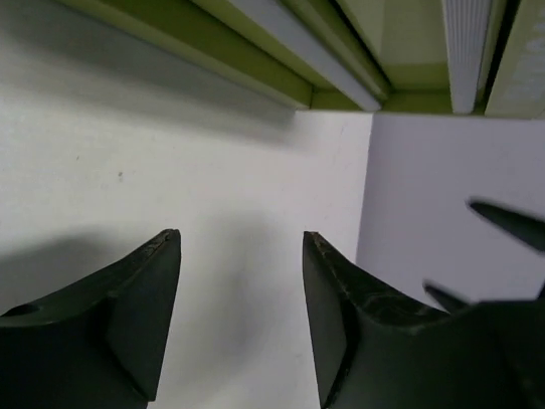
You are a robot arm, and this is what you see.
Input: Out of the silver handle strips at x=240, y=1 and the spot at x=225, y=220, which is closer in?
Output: The closer one is the silver handle strips at x=240, y=1.
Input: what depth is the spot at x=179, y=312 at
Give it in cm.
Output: Close to 23.3 cm.
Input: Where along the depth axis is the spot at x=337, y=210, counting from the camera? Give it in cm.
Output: Estimated at 52.0 cm.
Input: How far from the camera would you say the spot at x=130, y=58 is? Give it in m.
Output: Roughly 0.171 m from the viewpoint.
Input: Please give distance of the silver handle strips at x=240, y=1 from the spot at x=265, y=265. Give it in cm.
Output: My estimate is 24.4 cm.
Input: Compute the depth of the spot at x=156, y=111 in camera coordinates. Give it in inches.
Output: I'd estimate 7.5 in.
